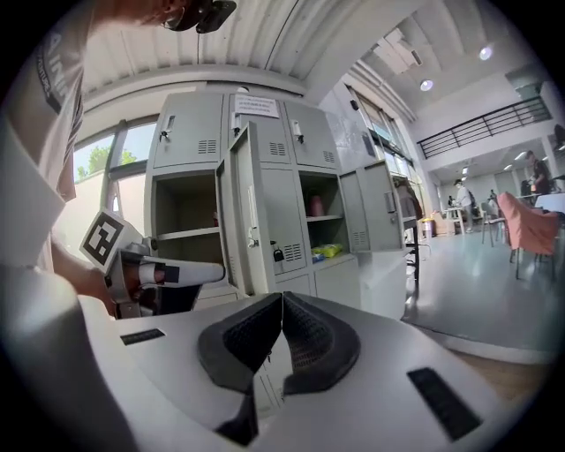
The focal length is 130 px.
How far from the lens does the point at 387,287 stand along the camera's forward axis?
656 mm

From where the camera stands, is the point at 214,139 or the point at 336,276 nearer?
the point at 214,139

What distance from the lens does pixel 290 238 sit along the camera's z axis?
0.52m

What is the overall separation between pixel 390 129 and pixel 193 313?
215.26 inches

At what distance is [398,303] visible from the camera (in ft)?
2.35

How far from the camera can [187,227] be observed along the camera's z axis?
669 mm

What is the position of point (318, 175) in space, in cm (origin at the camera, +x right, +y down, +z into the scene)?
(16.9, -25.5, 63.2)

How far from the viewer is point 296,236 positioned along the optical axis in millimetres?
533

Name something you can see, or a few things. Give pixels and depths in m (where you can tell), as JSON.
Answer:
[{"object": "person", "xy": [462, 199]}, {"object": "open door", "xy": [252, 212]}, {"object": "lockers", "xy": [305, 132], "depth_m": 0.607}, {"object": "balcony railing", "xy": [486, 127]}]

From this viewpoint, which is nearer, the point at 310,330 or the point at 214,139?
the point at 310,330

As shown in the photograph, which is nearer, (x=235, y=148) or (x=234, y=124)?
(x=235, y=148)

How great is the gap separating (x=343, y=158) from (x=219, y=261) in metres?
1.02

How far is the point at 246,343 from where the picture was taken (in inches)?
2.44

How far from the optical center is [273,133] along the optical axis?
53.8 cm

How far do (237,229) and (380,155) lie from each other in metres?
3.24

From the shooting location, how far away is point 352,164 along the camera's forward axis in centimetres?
80.7

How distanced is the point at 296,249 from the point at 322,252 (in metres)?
0.21

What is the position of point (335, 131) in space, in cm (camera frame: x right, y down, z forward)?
(35.1, -65.5, 78.0)
